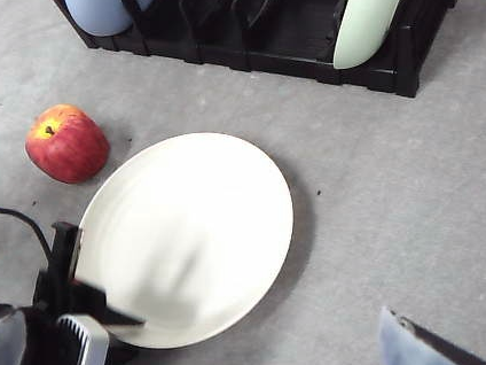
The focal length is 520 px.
Query: Would it be wrong to say the apple is in the right half of the picture?
1) no 2) yes
Result: 2
Query: Which side of the apple would you tap to send it away from the middle of the picture, left or right?
1) left 2) right
Result: 2
